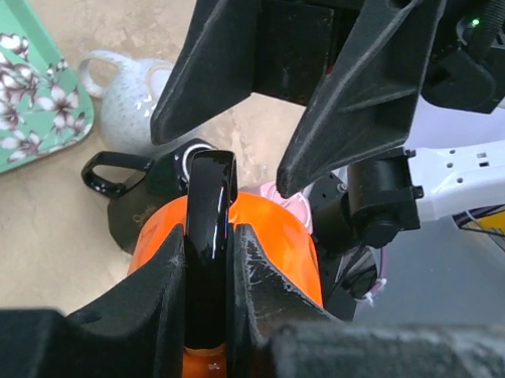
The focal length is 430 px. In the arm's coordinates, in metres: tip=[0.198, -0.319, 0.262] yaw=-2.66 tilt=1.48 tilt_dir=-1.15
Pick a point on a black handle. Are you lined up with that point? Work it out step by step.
Black handle: at (211, 191)
Where the gripper would land if it went straight down: (43, 360)
Gap right in the image ~ -0.009 m, ignoring height (the point only appears right of the landing spot because of the viewpoint)
Gap up in the image ~ 0.008 m
Image right, in the arm's axes = (cos(yaw), sin(yaw)) = (cos(-2.66), sin(-2.66)) = (-0.886, -0.463)
Image up, in the arm's axes = (-sin(yaw), cos(yaw)) = (0.463, -0.886)
Move = gap right * image right + gap up * image up = -0.009 * (-0.886, -0.463) + 0.008 * (0.463, -0.886) = (0.012, -0.003) m
Target = tip + move = (0.198, -0.319) + (0.012, -0.003) = (0.210, -0.322) m
Length of the move = sqrt(0.012**2 + (-0.003)**2) = 0.012 m
Lined up (within 0.02 m)? 0.012 < 0.02, so yes
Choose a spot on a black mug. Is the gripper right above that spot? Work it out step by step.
Black mug: at (153, 187)
Where the gripper would land if it went straight down: (43, 360)
Gap right in the image ~ 0.034 m
Gap up in the image ~ 0.117 m
Image right, in the arm's axes = (cos(yaw), sin(yaw)) = (cos(-2.66), sin(-2.66)) = (-0.886, -0.463)
Image up, in the arm's axes = (-sin(yaw), cos(yaw)) = (0.463, -0.886)
Move = gap right * image right + gap up * image up = 0.034 * (-0.886, -0.463) + 0.117 * (0.463, -0.886) = (0.024, -0.119) m
Target = tip + move = (0.198, -0.319) + (0.024, -0.119) = (0.222, -0.438) m
Length of the move = sqrt(0.024**2 + (-0.119)**2) = 0.121 m
Lined up (within 0.02 m)? 0.121 >= 0.02, so no
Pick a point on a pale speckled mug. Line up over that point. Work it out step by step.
Pale speckled mug: at (129, 97)
Where the gripper would land if it went straight down: (43, 360)
Gap right in the image ~ 0.002 m
Gap up in the image ~ 0.201 m
Image right, in the arm's axes = (cos(yaw), sin(yaw)) = (cos(-2.66), sin(-2.66)) = (-0.886, -0.463)
Image up, in the arm's axes = (-sin(yaw), cos(yaw)) = (0.463, -0.886)
Move = gap right * image right + gap up * image up = 0.002 * (-0.886, -0.463) + 0.201 * (0.463, -0.886) = (0.091, -0.179) m
Target = tip + move = (0.198, -0.319) + (0.091, -0.179) = (0.289, -0.498) m
Length of the move = sqrt(0.091**2 + (-0.179)**2) = 0.201 m
Lined up to begin with (within 0.02 m)? 0.201 >= 0.02, so no
